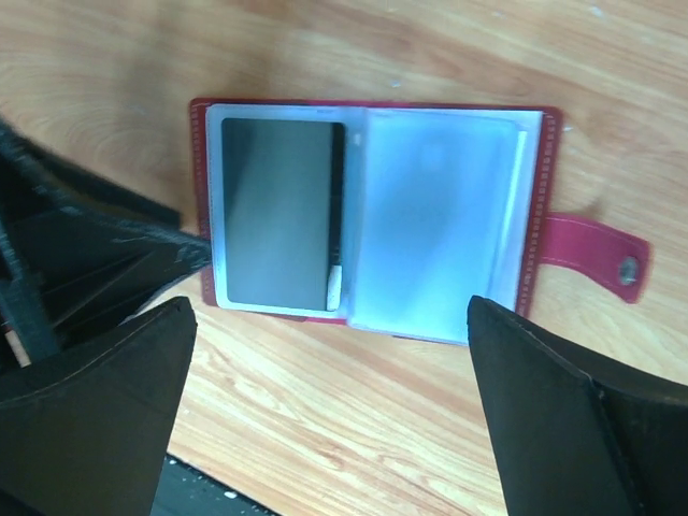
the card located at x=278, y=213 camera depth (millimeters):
205
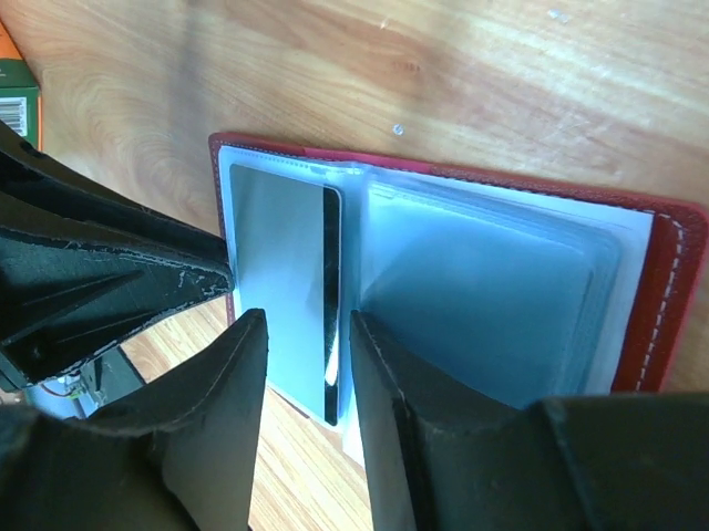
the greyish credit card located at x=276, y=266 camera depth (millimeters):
167
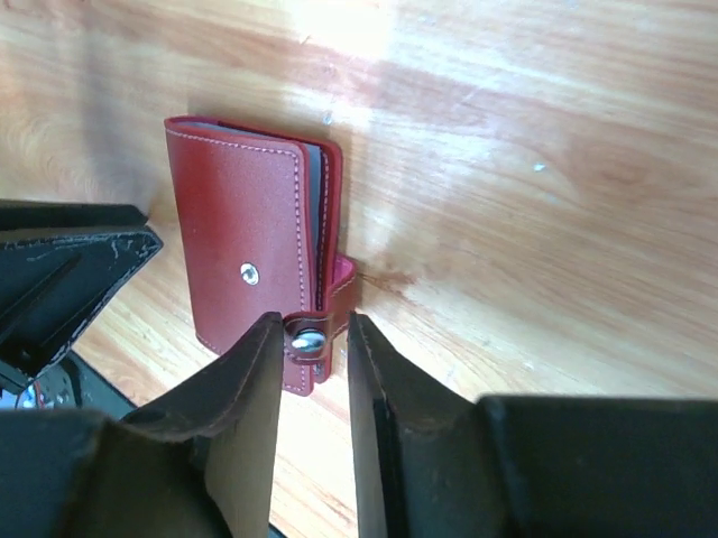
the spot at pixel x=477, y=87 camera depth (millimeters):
131
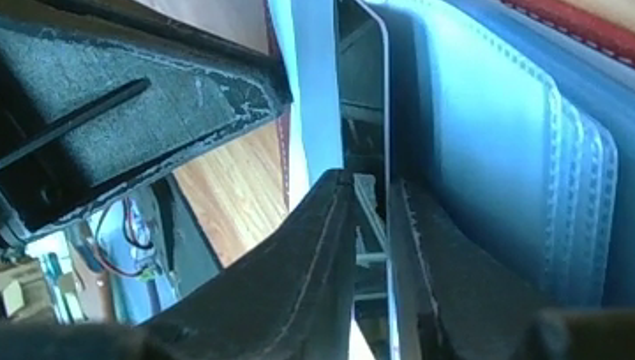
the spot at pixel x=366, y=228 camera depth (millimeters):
154
